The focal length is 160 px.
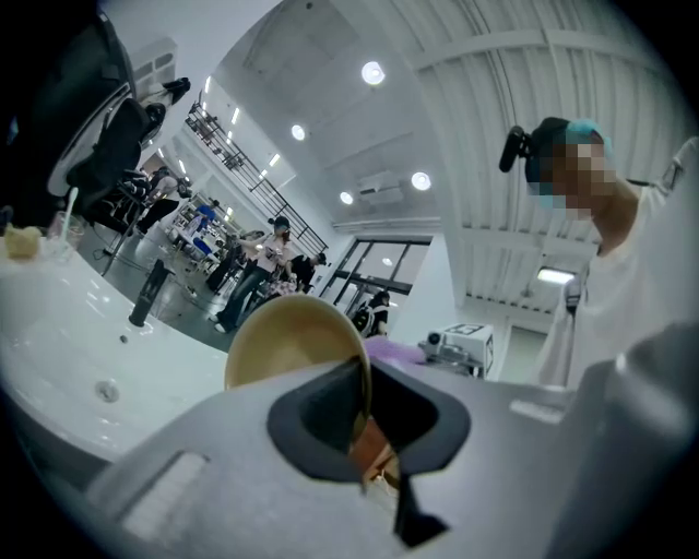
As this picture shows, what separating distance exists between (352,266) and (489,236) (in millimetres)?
4881

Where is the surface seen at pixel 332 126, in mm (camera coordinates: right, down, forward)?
(-802, -4779, 4129)

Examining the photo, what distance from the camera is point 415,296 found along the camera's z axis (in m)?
3.853

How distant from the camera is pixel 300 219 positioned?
6261 millimetres

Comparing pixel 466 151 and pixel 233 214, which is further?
pixel 233 214

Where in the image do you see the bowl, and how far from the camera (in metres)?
[286,340], 0.129 metres

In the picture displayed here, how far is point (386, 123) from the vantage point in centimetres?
350.1

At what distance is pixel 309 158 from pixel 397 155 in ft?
11.424

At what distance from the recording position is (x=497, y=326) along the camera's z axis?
8.565ft

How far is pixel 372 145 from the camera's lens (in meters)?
4.249

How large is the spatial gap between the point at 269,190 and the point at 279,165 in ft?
4.363

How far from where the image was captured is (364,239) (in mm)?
6790

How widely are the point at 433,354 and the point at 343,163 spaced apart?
21.534 feet

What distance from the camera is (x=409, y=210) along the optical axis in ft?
17.599

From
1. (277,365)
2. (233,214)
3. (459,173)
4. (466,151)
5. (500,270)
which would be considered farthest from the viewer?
(233,214)

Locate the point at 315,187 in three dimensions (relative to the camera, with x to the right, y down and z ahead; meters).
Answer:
(-1.748, -3.655, 6.161)

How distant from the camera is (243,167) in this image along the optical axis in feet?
14.550

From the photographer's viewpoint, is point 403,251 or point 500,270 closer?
point 500,270
